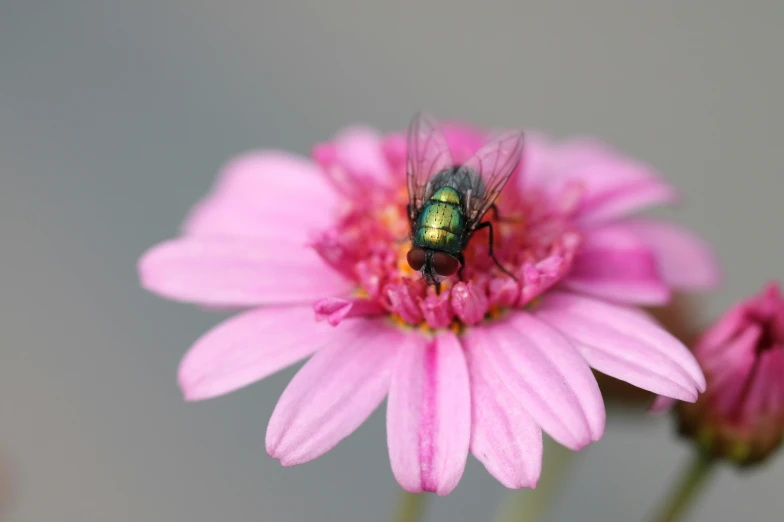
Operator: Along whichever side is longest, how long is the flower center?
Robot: 1.5cm
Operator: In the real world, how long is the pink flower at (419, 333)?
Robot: 3.3cm
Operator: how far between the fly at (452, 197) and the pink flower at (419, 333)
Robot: 0.8cm
